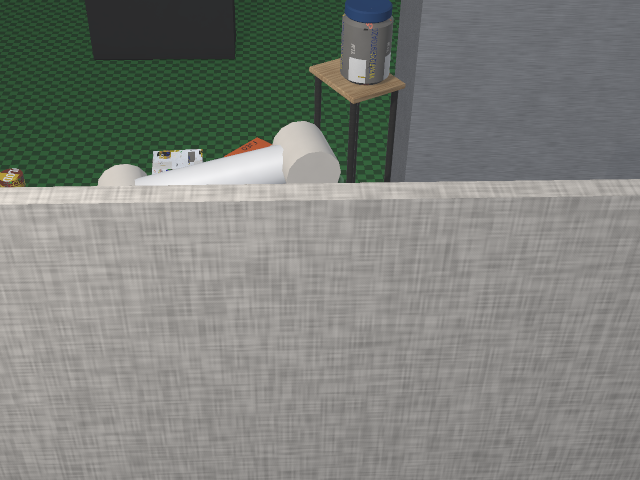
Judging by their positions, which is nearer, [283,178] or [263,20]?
[283,178]

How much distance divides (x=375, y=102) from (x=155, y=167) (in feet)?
6.79

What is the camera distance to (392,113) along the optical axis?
1.14m

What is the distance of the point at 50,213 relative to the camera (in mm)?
567

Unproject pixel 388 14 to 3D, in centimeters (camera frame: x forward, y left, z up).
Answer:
(105.1, -8.5, 28.0)

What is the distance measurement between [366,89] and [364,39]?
0.220ft

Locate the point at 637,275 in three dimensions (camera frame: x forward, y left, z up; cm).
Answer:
(63.1, -23.6, -2.6)

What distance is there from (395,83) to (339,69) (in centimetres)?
8.1

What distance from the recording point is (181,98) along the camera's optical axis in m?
3.12

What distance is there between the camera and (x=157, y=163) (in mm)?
1149

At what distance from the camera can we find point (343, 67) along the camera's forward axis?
1099 mm

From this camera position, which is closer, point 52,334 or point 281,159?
point 52,334

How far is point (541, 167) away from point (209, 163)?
1549 millimetres

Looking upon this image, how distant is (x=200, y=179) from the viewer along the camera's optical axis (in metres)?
0.97

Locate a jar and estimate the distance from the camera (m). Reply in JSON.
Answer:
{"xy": [366, 41], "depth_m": 1.058}

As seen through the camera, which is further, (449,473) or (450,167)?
(450,167)

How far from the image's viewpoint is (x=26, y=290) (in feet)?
1.99

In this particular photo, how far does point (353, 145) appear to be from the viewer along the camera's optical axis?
1126mm
